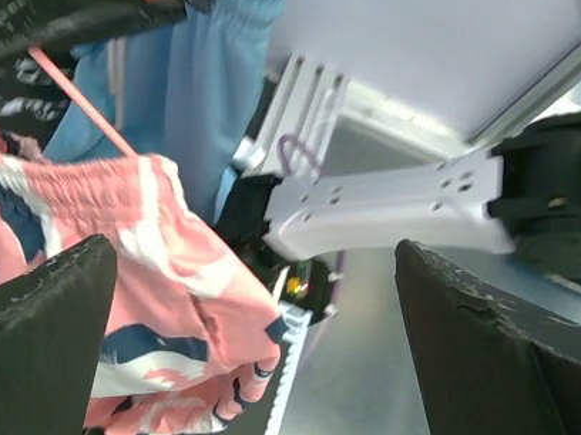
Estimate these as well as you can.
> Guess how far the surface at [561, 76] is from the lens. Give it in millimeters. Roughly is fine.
~639 millimeters
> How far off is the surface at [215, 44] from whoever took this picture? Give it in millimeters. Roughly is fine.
~335 millimeters
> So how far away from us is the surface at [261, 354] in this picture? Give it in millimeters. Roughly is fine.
~224 millimeters
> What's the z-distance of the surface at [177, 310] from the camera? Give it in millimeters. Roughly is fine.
~217 millimeters
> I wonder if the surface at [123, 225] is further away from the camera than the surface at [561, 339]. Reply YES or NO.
YES
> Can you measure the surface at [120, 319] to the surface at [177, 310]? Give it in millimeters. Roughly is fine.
~27 millimeters
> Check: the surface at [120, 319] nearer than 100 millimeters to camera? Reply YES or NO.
NO
